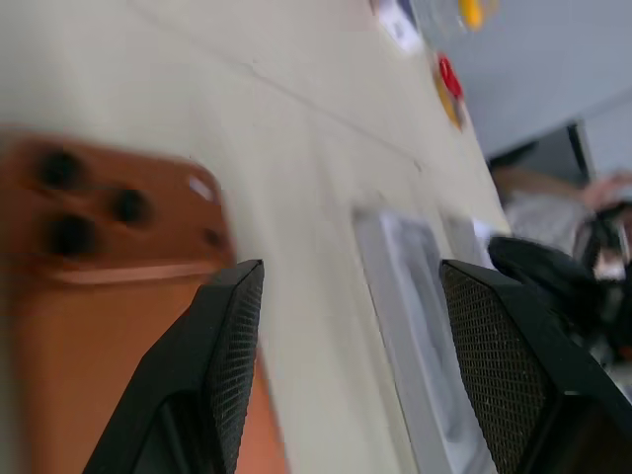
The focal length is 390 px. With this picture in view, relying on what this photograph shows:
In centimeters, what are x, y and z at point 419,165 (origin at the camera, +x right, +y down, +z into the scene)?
(11.3, -8.1, 43.0)

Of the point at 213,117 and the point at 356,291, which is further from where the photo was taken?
the point at 356,291

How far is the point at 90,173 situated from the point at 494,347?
11.4 cm

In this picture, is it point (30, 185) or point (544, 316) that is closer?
point (544, 316)

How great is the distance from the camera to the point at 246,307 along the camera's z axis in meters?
0.090

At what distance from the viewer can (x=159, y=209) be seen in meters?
0.128

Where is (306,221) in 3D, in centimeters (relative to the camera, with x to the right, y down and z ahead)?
(-0.6, -0.9, 21.9)

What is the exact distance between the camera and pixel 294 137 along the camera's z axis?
0.237 metres

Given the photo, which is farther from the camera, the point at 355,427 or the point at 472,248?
the point at 472,248

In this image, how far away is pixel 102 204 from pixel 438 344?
0.250m

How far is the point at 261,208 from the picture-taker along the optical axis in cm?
19.1

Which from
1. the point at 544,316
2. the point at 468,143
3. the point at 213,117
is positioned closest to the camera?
the point at 544,316

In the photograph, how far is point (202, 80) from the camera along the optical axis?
0.186 metres

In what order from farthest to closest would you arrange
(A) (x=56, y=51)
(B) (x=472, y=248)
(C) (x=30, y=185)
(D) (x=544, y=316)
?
1. (B) (x=472, y=248)
2. (A) (x=56, y=51)
3. (C) (x=30, y=185)
4. (D) (x=544, y=316)

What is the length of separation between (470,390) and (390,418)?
155 millimetres

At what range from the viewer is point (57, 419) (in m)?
0.092

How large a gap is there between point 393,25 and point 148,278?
0.503m

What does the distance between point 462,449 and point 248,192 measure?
9.55 inches

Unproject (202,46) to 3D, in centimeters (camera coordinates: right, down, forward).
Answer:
(-5.7, -9.6, 19.3)

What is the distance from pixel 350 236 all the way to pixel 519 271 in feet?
0.334

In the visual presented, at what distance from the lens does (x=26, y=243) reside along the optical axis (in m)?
0.095

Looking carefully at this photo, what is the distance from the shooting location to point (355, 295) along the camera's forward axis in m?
0.237

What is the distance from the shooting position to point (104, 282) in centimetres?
10.7
